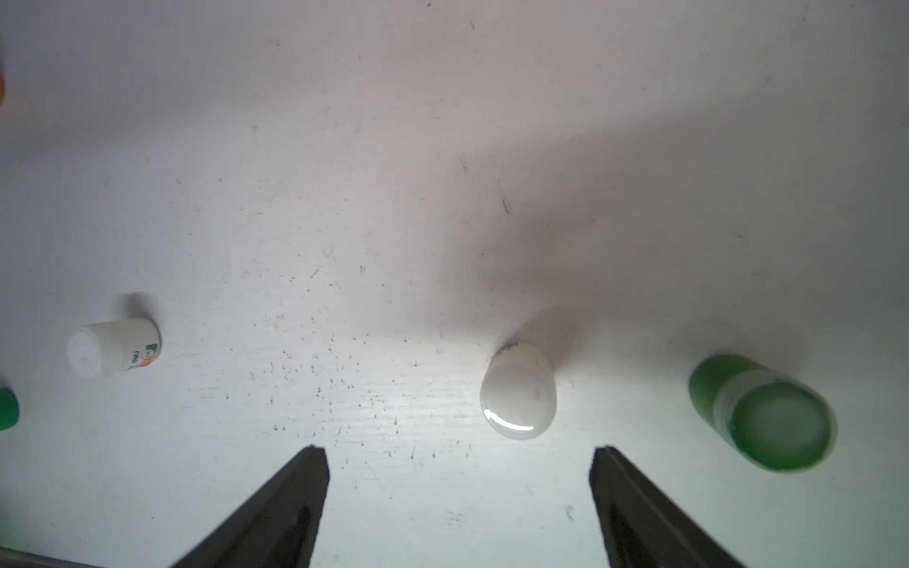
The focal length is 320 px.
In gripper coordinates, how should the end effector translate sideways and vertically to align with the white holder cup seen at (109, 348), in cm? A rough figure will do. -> left by 22; down by 4
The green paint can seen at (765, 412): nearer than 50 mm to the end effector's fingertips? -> no
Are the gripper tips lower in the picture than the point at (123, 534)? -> no
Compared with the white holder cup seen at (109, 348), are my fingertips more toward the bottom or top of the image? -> bottom
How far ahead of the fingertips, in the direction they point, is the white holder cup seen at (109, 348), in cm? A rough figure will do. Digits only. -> 10
